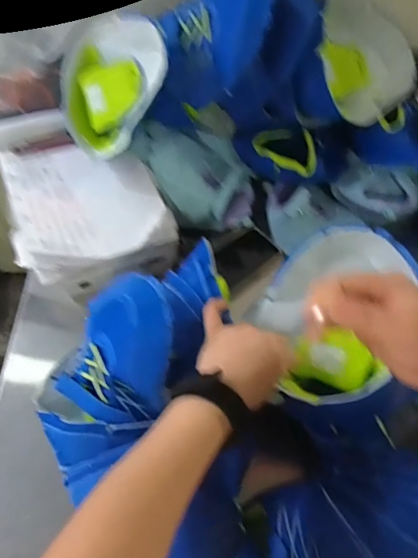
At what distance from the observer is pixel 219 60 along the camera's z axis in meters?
0.581

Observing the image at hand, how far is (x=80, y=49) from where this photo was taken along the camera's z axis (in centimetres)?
63.4

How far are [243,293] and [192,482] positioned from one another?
38.8 centimetres

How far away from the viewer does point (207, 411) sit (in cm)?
32.7

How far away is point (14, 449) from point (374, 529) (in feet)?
1.517

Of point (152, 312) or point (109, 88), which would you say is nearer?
point (152, 312)

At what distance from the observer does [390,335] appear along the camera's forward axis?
0.278 m

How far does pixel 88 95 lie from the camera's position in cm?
63.4

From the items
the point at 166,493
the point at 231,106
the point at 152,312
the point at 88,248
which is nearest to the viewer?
the point at 166,493

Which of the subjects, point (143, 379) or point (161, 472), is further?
point (143, 379)

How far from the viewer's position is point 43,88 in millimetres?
668

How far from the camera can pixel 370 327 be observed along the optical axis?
0.280 m

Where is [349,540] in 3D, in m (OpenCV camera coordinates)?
(0.125, 0.234, 0.379)

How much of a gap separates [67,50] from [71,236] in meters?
0.259

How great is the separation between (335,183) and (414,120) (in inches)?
5.54

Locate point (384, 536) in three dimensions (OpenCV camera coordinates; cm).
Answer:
(15.7, 23.0, 37.9)

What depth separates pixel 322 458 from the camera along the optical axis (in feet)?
1.639

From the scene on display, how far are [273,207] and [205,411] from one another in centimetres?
43.6

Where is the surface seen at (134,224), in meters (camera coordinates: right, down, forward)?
(-0.107, -0.077, 0.653)

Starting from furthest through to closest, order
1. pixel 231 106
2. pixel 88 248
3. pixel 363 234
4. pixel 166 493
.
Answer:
1. pixel 231 106
2. pixel 88 248
3. pixel 363 234
4. pixel 166 493

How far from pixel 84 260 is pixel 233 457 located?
1.044ft

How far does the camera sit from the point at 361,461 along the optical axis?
1.461 feet

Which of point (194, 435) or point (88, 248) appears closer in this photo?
point (194, 435)
